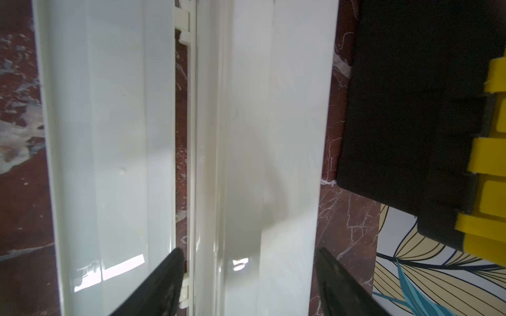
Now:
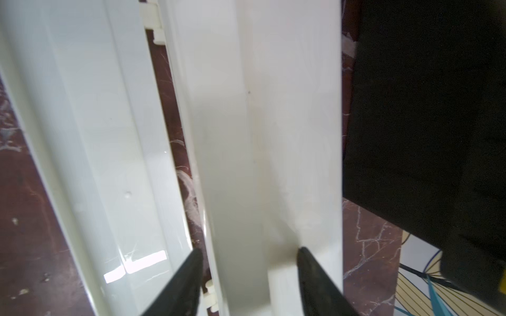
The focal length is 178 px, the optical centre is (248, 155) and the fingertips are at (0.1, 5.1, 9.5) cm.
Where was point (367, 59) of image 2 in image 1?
[359, 80]
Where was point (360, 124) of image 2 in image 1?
[353, 129]
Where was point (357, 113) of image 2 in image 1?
[351, 120]
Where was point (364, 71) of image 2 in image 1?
[357, 89]
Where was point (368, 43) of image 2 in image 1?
[359, 68]
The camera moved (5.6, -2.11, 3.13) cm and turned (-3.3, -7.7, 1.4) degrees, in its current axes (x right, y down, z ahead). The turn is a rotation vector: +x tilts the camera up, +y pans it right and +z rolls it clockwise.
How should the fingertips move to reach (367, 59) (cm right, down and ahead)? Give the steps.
Match in image 1: (359, 80)
Lens distortion: small
Corrected for the turn = (359, 80) rotated by (3.3, 7.7, -1.4) degrees = (397, 56)
Shift in x = 397 − 367 = 30 px
Pixels from centre = 397 − 248 = 149 px
Depth = (focal length × move right − pixels from centre × move ahead) / shift = (178 × 5.6 − 149 × 3.13) / 30 = (996.8 − 466.37) / 30 = 530.43 / 30 = 17.7 cm
Right of the camera ≈ 11.9 cm
Down from the camera ≈ -9.0 cm
From the fingertips = (right, down, depth) − fingertips = (11.9, -9.0, 17.7) − (0.1, 5.1, 9.5) = (11.8, -14.1, 8.2) cm
Between the fingers? no
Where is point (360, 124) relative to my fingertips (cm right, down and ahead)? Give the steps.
Match in image 1: (353, 129)
Lens distortion: small
Corrected for the turn = (353, 129) rotated by (3.3, 7.7, -1.4) degrees = (389, 112)
Shift in x = 389 − 360 = 29 px
Pixels from centre = 389 − 248 = 141 px
Depth = (focal length × move right − pixels from centre × move ahead) / shift = (178 × 5.6 − 141 × 3.13) / 29 = (996.8 − 441.33) / 29 = 555.47 / 29 = 19.2 cm
Right of the camera = (x − centre x) × depth / focal length = (360 − 248) × 19.2 / 178 = 12.1 cm
Down from the camera = (y − centre y) × depth / focal length = (124 − 155) × 19.2 / 178 = -3.3 cm
From the fingertips = (right, down, depth) − fingertips = (12.1, -3.3, 19.2) − (0.1, 5.1, 9.5) = (12.0, -8.4, 9.7) cm
Between the fingers? no
